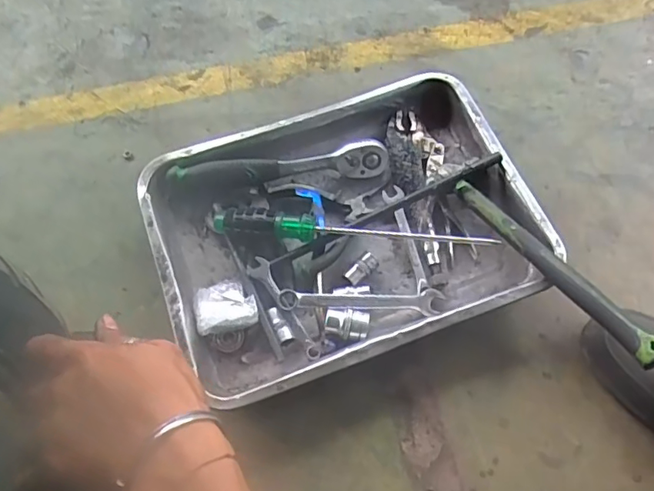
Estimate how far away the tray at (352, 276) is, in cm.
58.9
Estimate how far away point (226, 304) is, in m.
0.543
